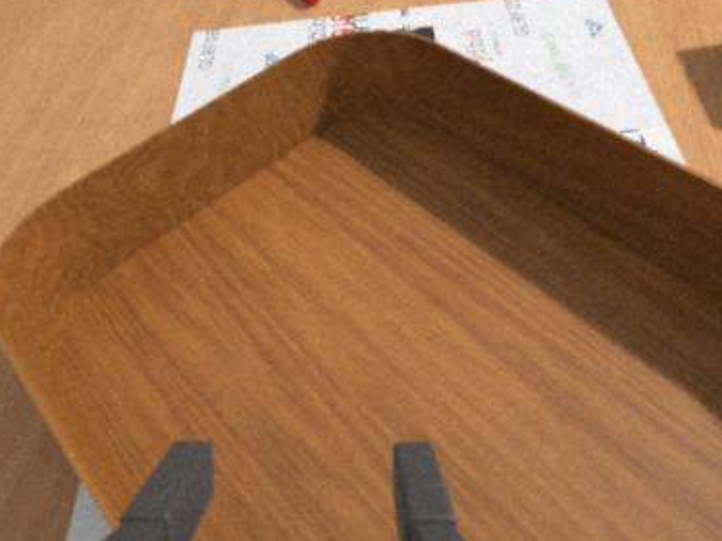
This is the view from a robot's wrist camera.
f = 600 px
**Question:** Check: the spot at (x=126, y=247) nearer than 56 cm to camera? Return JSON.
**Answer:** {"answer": true}

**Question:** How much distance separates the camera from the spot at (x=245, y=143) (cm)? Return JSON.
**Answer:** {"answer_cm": 28.6}

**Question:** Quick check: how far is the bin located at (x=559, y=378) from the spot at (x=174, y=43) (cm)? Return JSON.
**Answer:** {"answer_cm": 31.9}

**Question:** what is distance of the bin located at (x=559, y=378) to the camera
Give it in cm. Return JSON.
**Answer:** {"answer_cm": 22.2}

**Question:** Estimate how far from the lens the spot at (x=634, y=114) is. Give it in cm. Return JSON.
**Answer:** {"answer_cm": 30.7}

